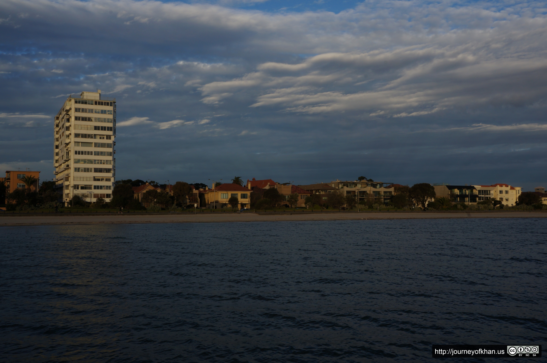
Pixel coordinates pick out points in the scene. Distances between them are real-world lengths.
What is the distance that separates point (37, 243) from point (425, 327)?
37330 mm

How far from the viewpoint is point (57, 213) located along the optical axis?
76.8m

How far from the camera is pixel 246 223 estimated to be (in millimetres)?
71062

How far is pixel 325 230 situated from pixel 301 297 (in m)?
38.8

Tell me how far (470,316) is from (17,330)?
1613cm

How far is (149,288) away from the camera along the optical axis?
1952cm

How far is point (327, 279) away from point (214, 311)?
26.4 feet

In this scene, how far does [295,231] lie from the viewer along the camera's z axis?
55.3 meters

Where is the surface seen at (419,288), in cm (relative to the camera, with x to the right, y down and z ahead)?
(719, 528, 1939)

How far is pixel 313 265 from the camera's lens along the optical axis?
86.6 ft

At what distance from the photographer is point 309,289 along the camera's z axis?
1941 cm

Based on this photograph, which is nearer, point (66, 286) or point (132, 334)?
point (132, 334)

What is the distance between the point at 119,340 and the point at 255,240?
29360 mm

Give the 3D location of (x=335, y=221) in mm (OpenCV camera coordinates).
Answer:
(12462, 8050, 79438)

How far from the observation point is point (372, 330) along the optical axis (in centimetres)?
1348

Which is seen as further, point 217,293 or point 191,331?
point 217,293

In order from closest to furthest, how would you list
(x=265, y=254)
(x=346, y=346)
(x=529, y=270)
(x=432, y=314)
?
(x=346, y=346) → (x=432, y=314) → (x=529, y=270) → (x=265, y=254)

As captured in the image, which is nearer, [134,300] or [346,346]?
[346,346]

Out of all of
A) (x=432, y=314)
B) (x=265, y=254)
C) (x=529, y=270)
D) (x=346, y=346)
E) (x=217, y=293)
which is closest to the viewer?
(x=346, y=346)

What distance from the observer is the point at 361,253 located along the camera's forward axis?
31.9 metres

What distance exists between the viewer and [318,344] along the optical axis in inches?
482

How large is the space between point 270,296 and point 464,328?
797 centimetres

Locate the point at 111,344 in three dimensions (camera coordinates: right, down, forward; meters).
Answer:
(-4.99, 5.02, 12.19)
